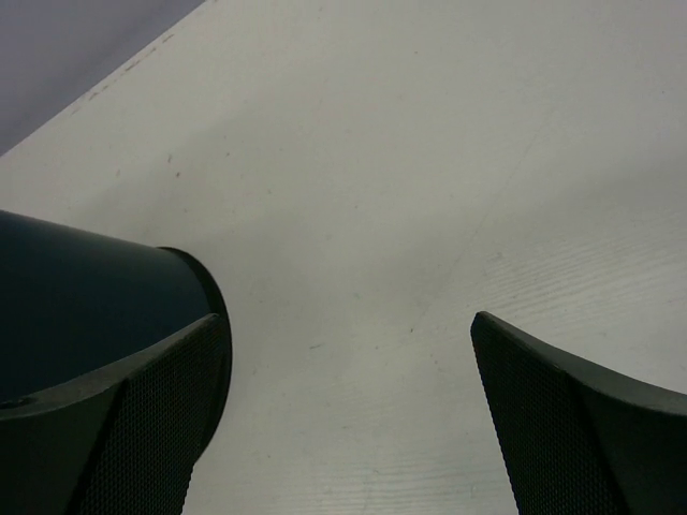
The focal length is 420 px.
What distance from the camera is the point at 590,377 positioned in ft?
0.287

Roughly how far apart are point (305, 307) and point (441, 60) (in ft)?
0.723

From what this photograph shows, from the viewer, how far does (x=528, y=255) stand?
0.878 feet

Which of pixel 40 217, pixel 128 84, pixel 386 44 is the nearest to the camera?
pixel 386 44

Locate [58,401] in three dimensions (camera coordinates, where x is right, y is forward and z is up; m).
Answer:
(-0.051, 0.073, -0.024)

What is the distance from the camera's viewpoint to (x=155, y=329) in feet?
1.020

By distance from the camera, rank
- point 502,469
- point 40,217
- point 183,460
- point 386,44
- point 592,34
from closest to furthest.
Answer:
1. point 183,460
2. point 502,469
3. point 592,34
4. point 386,44
5. point 40,217

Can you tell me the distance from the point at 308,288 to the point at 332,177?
9.4cm

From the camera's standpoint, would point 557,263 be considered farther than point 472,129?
No

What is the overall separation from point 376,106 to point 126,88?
369 mm

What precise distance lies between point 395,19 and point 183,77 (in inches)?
10.28

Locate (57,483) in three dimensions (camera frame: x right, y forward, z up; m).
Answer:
(-0.045, 0.064, -0.034)

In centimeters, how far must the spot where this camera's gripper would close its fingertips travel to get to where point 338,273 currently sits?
18.2

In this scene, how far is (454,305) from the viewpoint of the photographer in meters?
0.284

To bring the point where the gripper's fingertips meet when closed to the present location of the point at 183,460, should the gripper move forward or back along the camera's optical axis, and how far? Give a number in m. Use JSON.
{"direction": "back", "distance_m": 0.039}

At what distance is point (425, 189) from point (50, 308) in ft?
0.838

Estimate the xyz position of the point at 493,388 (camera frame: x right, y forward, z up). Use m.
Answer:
(0.043, 0.128, -0.038)

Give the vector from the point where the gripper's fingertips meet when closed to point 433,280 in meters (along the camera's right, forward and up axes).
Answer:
(0.058, 0.145, 0.007)

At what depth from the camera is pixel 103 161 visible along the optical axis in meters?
0.520

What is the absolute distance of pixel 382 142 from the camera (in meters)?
0.335

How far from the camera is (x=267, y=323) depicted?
0.353 meters

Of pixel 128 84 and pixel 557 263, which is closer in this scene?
pixel 557 263

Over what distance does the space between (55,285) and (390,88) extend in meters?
0.278

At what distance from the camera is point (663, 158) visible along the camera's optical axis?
24.3cm

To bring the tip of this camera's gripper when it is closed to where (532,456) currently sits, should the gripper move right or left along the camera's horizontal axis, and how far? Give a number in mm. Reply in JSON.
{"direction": "right", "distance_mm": 45}

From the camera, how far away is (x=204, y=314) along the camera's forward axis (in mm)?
359

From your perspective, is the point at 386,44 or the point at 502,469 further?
the point at 386,44
